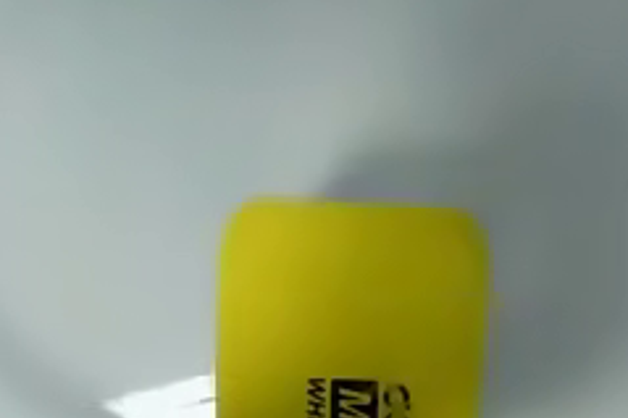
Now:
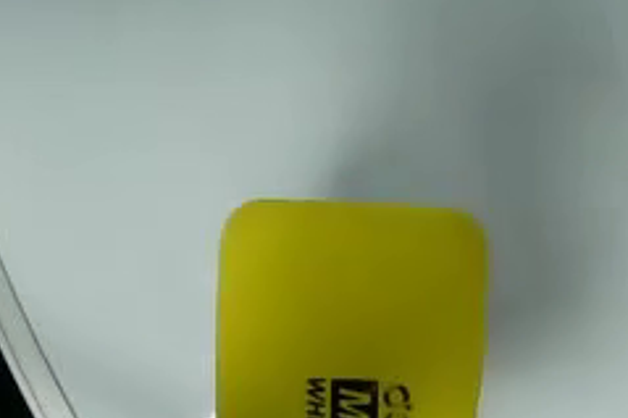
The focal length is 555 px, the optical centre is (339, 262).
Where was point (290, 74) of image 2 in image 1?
[45, 109]
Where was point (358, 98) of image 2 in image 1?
[98, 142]
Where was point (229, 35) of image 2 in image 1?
[9, 60]
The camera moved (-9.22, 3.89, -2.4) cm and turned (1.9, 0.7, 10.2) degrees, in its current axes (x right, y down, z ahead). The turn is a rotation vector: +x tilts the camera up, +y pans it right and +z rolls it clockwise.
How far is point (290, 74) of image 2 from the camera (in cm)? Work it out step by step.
In image 1: (45, 109)
Lens distortion: too large to triangulate
Depth ~ 19.0 cm
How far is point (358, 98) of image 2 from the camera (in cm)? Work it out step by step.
In image 1: (98, 142)
Lens distortion: too large to triangulate
Depth ~ 18.9 cm
